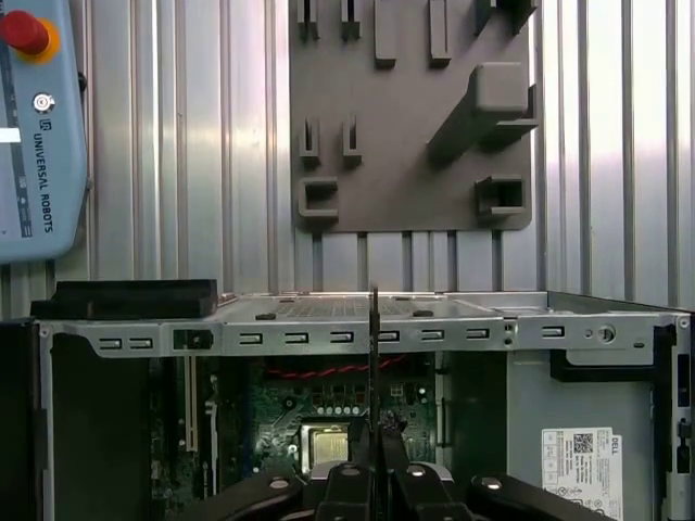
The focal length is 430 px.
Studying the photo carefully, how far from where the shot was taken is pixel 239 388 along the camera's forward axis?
1.113 ft

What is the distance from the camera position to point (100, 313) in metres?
0.225

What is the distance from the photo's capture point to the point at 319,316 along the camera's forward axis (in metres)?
0.232

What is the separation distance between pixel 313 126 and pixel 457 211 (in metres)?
0.142

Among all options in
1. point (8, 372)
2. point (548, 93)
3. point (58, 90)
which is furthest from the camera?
point (548, 93)

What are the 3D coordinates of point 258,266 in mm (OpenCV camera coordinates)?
(-77, 1, 375)

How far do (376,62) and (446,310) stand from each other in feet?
0.778

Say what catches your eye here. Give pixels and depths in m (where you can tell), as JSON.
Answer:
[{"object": "stick", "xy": [375, 359]}, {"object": "holder plate", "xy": [412, 141], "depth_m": 0.371}, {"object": "processor socket", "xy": [324, 445], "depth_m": 0.359}, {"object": "case wall", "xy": [456, 323], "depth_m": 0.209}]

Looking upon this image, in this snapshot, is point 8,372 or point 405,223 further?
point 405,223

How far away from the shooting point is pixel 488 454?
0.839 feet

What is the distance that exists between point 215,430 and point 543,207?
320 mm

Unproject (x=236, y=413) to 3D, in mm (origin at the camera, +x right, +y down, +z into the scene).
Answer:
(-85, 113, 328)

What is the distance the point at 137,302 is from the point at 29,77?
9.54 inches

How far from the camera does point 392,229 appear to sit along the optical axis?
1.219ft

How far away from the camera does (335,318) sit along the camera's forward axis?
0.221 meters

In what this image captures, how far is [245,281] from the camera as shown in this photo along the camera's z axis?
1.229 ft

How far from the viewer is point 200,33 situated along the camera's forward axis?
37.3 centimetres

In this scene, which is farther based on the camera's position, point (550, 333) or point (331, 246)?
point (331, 246)
